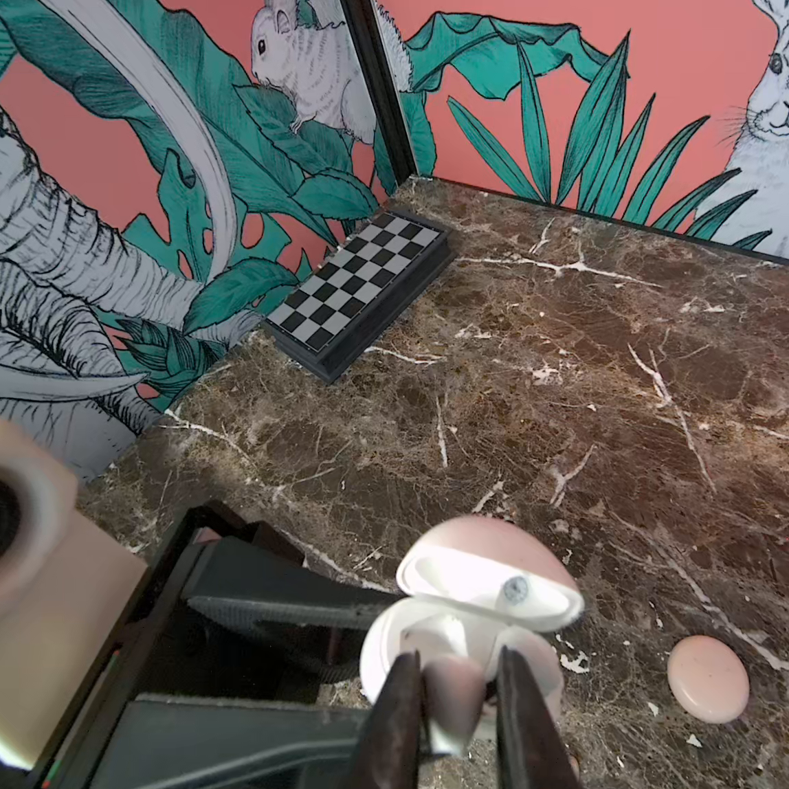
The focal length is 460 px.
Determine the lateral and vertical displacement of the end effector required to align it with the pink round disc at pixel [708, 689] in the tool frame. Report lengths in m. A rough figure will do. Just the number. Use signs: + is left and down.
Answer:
[-0.17, 0.20]
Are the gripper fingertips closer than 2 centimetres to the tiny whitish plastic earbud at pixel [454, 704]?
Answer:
Yes
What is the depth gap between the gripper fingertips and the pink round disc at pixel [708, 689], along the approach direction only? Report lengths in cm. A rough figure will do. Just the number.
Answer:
13
